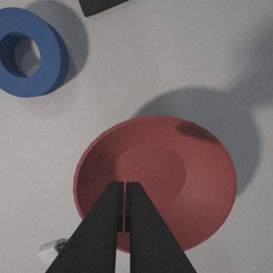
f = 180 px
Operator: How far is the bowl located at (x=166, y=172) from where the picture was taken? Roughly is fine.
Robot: 18 centimetres
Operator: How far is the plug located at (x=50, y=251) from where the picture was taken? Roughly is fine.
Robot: 20 centimetres
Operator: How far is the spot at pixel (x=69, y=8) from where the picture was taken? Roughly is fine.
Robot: 14 centimetres
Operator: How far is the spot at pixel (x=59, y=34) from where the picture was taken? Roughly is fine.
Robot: 14 centimetres
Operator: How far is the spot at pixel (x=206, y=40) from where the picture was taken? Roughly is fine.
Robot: 15 centimetres
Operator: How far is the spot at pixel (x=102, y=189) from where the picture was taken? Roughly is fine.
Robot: 17 centimetres
